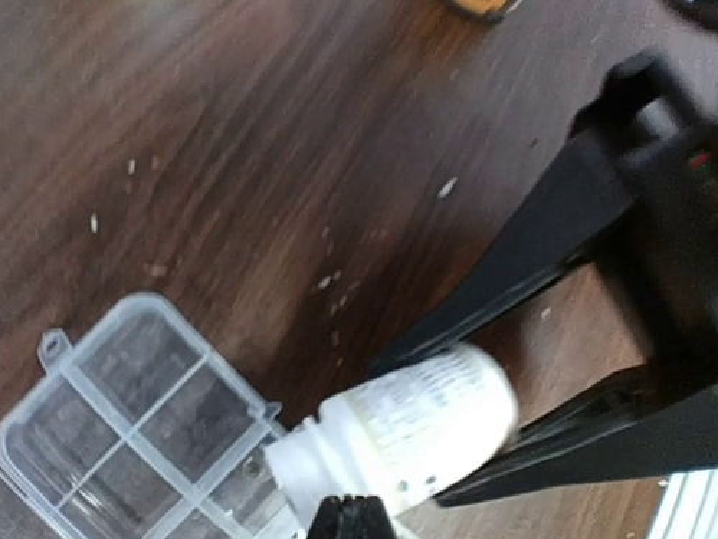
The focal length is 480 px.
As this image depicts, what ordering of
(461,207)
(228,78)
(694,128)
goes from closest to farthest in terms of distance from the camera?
(694,128) < (228,78) < (461,207)

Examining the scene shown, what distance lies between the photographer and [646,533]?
0.612 feet

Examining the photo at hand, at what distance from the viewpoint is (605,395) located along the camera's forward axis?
0.390ft

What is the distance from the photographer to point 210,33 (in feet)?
0.52

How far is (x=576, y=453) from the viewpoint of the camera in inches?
3.68

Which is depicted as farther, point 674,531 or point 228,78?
point 674,531

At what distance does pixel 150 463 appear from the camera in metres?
0.12

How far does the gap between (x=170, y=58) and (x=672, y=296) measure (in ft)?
0.55

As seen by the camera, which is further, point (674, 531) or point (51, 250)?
point (674, 531)

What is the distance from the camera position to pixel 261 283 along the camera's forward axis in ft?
0.48

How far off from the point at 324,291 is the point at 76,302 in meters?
0.08

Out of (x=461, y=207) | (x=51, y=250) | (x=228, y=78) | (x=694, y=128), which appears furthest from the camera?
(x=461, y=207)

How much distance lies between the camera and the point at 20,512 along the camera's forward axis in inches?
4.20

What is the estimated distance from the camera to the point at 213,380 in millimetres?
136

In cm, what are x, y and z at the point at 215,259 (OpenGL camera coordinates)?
(-4.4, 0.3, -14.4)

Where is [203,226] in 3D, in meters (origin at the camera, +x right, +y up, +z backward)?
(-0.048, 0.013, -0.145)

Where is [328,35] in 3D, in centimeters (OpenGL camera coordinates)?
(-1.2, 9.2, -17.6)

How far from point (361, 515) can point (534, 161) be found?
0.549 ft

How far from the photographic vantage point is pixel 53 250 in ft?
0.41

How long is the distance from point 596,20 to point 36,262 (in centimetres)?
31.5

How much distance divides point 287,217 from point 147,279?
0.159 feet

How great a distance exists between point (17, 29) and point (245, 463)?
0.17 m

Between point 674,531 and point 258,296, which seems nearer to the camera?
point 258,296
